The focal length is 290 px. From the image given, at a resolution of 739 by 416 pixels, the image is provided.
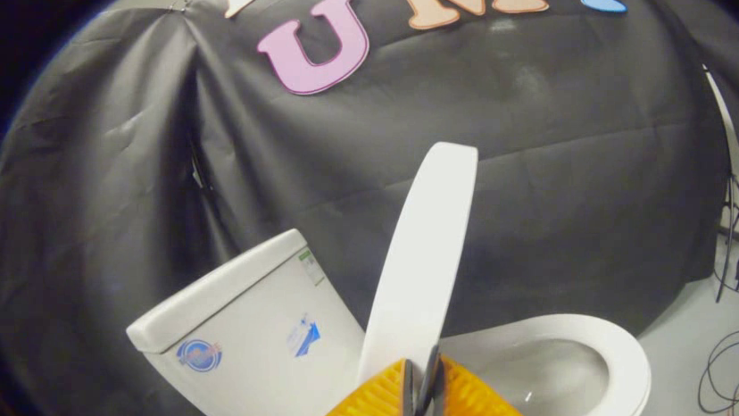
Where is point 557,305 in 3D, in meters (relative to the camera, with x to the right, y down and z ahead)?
(0.454, 0.263, 0.568)

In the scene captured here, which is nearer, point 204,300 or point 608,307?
point 204,300

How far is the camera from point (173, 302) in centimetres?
23.5

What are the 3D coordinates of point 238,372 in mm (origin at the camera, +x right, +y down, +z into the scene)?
(-157, 196, 253)

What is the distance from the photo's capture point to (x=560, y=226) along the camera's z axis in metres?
0.540

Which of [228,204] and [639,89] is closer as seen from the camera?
[639,89]

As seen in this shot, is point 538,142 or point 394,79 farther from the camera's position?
point 394,79

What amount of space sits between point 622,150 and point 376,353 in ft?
2.207

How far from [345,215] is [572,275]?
0.577m

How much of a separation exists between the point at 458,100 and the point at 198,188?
27.28 inches

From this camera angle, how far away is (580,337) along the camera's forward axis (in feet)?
0.979

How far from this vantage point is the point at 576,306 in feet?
1.802

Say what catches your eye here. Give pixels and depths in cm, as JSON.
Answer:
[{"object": "raised white toilet lid", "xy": [423, 249], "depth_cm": 13.4}, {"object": "seat", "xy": [628, 365], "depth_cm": 20.0}]

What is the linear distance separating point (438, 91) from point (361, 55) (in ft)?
0.739

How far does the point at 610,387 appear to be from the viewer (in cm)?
19.5

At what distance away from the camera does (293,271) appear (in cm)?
41.7

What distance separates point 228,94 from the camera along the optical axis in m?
0.777

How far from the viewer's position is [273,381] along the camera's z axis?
28.2 centimetres
